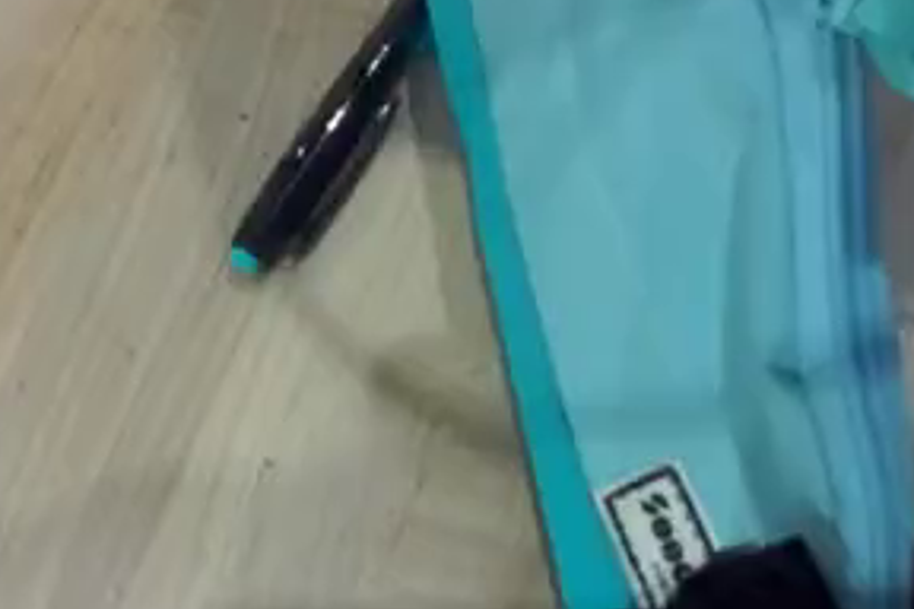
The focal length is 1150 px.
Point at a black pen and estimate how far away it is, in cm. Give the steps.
Position in the image: (334, 118)
Opposite edges: (315, 109), (378, 151)
Apparent size = √((378 − 315)² + (151 − 109)²) = 76 px
Real size ≈ 1.7 cm
Depth = focal length × real size / apparent size = 1150 × 1.7 / 76 = 25.7 cm
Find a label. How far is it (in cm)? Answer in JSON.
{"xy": [661, 534], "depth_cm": 21.6}
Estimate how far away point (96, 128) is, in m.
0.279
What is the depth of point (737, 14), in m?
0.190
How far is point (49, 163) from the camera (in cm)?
27.6
